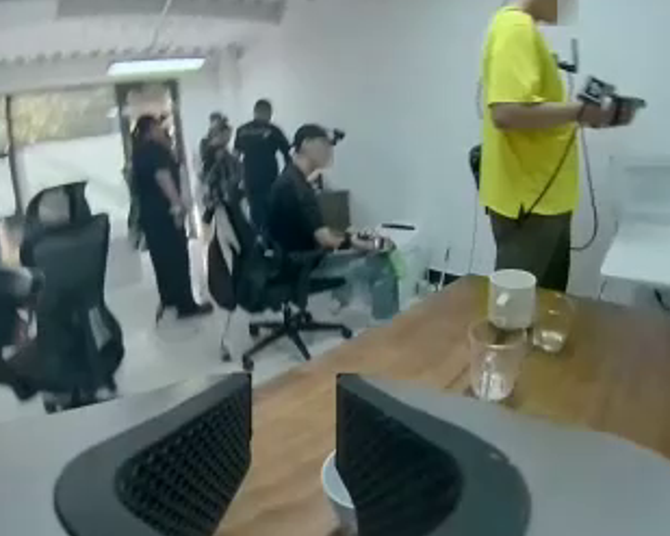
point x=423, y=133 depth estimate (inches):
89.8
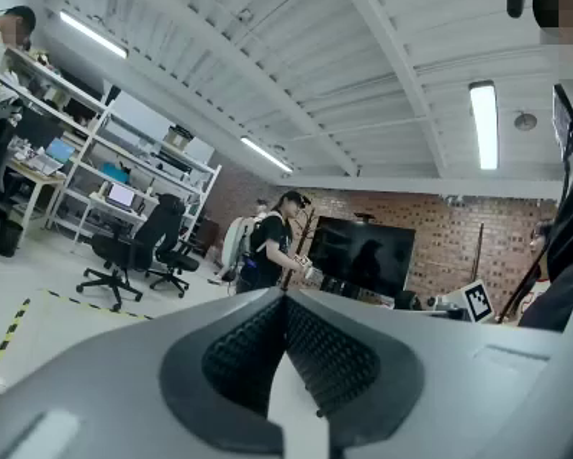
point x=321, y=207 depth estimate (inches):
155.4
